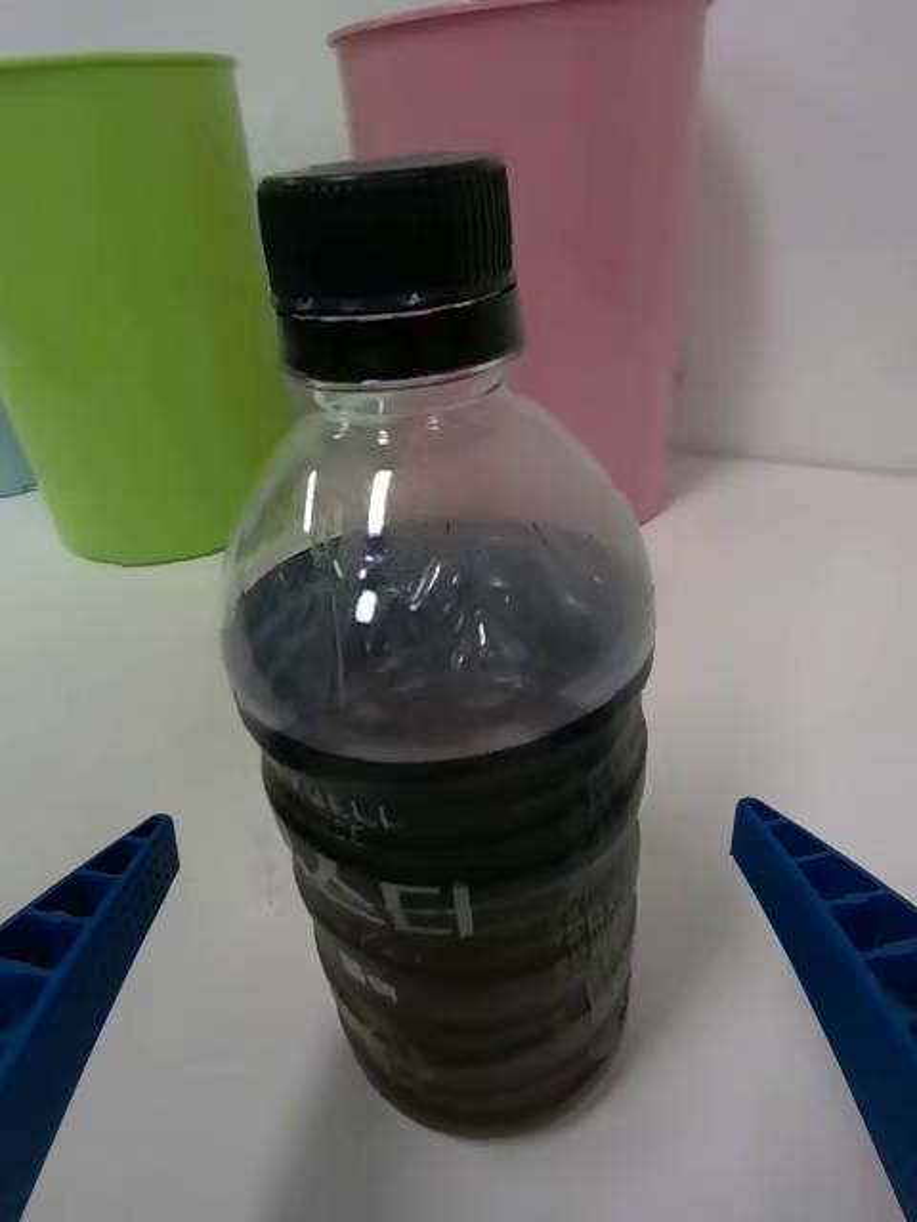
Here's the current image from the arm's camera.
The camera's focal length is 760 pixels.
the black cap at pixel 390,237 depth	80 mm.
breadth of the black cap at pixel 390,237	29 mm.
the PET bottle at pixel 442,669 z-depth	94 mm.
